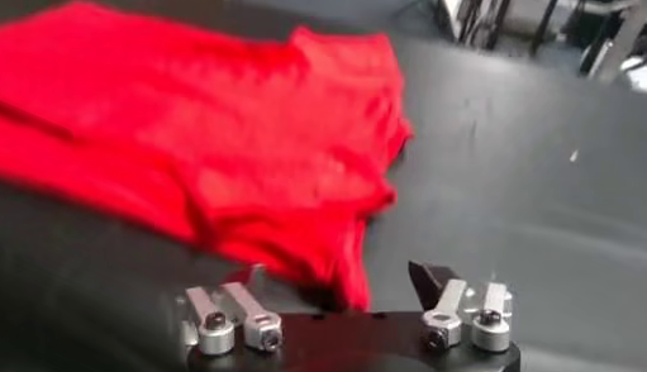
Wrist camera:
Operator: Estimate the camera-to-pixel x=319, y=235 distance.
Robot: 29.2 cm
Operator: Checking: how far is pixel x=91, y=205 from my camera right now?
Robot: 30.8 cm
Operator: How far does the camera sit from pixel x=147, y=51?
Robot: 49.8 cm
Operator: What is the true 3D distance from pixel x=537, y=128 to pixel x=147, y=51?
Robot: 46.9 cm
